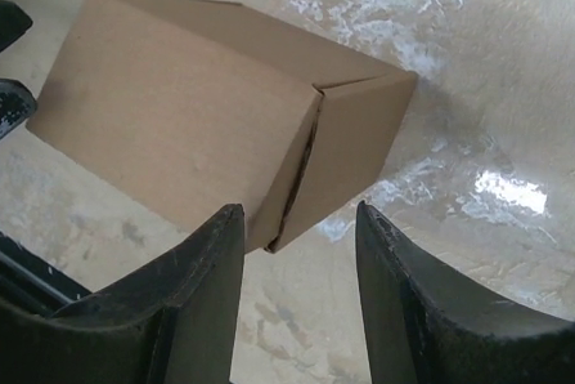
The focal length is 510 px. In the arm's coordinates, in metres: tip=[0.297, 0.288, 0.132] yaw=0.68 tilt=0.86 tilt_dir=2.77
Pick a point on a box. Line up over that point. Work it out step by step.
Box: pixel (202, 105)
Where the gripper would land: (418, 155)
Gap right in the image: about -0.040 m
Gap up in the image: about 0.031 m
Image right, in the arm's axes = (cos(yaw), sin(yaw)) = (cos(0.68), sin(0.68)) = (0.778, 0.629)
Image up, in the arm's axes = (-sin(yaw), cos(yaw)) = (-0.629, 0.778)
Move = gap right * image right + gap up * image up = -0.040 * (0.778, 0.629) + 0.031 * (-0.629, 0.778) = (-0.051, -0.001) m
Goal = tip + move = (0.297, 0.288) + (-0.051, -0.001) = (0.246, 0.287) m
Distance to move = sqrt((-0.051)^2 + (-0.001)^2) = 0.051 m
Lined up before the move (within 0.02 m)? 0.051 >= 0.02, so no
